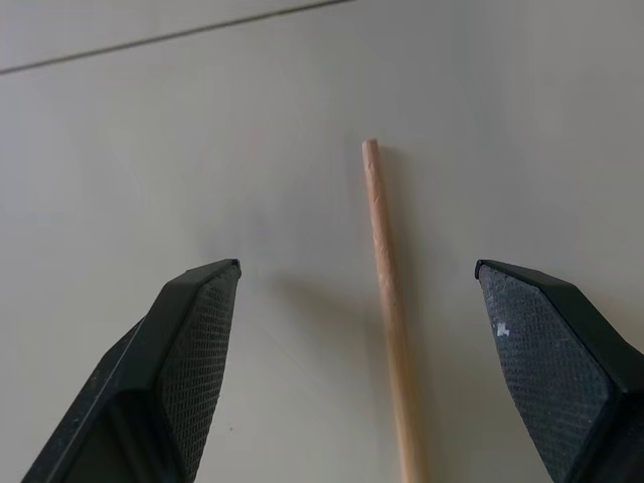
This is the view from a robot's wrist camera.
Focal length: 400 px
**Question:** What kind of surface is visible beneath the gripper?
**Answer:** A smooth, pale grey surface

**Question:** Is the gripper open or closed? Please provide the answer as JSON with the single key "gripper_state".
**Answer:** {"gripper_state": "open"}

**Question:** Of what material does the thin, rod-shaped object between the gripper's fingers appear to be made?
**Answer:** Most likely wood

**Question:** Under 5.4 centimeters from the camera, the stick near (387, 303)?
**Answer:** no

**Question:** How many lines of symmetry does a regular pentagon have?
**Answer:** A regular pentagon has five lines of symmetry.

